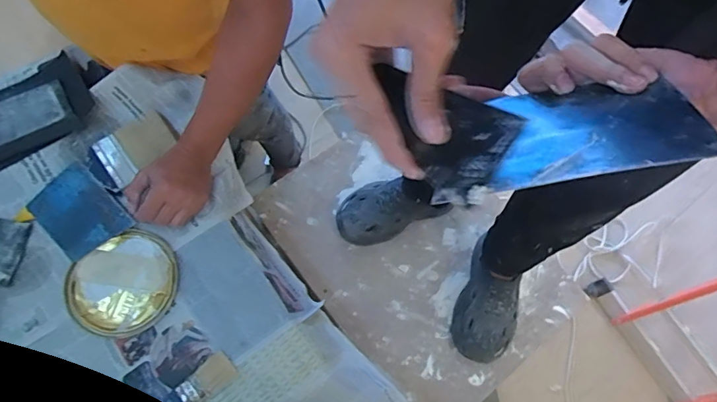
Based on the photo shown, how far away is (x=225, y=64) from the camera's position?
67.6cm

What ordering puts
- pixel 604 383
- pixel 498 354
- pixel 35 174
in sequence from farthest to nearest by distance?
1. pixel 604 383
2. pixel 498 354
3. pixel 35 174

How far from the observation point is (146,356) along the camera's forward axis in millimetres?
657

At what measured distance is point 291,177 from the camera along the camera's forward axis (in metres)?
1.045

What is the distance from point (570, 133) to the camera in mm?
276

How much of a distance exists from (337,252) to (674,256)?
1.348 metres

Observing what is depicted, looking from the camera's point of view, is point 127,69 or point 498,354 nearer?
point 127,69

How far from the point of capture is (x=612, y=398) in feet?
4.977

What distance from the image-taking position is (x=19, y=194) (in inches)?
28.73

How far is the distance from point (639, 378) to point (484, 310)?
100.7 cm

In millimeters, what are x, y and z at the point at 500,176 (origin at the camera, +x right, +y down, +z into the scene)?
(81, -14, 272)

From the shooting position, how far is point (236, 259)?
72.0 centimetres

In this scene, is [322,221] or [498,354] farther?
[322,221]

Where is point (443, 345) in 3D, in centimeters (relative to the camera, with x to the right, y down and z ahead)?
(16.9, 28.6, 94.2)

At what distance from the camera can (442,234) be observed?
3.363 ft

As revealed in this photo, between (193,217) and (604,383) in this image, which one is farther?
(604,383)

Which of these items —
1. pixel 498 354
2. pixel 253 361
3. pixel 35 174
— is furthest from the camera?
pixel 498 354

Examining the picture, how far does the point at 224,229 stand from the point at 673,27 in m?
0.617

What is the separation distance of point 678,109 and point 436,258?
76.8cm

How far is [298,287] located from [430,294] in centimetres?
31.6

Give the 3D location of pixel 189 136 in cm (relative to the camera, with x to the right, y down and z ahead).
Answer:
(-25.4, -9.6, 71.5)

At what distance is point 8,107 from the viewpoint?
0.762 meters

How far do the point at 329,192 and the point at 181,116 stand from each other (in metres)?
0.363
